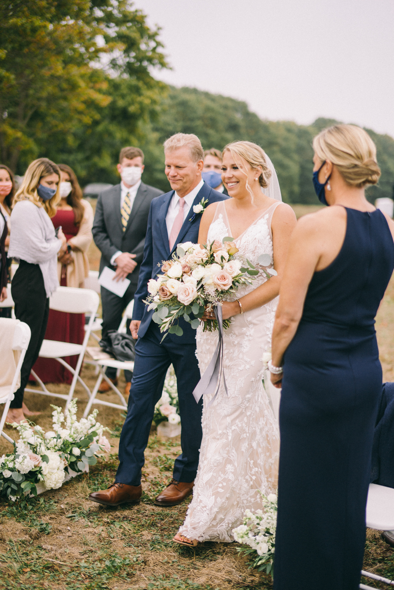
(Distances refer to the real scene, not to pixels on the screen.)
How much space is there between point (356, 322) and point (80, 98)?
1115 centimetres

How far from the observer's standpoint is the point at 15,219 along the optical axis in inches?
197

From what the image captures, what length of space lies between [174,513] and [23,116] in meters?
9.24

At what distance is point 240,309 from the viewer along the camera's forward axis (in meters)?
3.27

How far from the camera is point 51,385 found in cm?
650

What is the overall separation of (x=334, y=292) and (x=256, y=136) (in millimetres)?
50988

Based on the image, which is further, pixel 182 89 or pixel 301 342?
pixel 182 89

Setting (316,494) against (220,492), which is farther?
(220,492)

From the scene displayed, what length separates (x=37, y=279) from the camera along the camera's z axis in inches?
200

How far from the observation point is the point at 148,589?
288cm

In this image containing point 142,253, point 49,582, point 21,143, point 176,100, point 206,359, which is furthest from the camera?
point 176,100

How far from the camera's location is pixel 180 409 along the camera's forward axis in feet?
12.4

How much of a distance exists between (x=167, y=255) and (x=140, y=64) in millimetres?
15890

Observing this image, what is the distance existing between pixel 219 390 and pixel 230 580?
107cm

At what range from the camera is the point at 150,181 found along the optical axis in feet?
142

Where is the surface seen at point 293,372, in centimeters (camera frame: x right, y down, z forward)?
(43, 34, 236)

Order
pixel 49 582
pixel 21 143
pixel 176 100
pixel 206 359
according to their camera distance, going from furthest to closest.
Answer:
pixel 176 100
pixel 21 143
pixel 206 359
pixel 49 582

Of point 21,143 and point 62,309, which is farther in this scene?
point 21,143

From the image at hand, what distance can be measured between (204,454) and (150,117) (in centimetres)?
1938

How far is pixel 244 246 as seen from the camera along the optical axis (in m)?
3.25

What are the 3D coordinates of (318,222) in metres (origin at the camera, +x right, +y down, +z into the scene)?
(0.50, -0.30, 2.18)

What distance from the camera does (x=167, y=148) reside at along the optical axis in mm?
3625

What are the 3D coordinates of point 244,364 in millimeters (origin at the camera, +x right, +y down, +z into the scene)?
(294, 431, 3291)
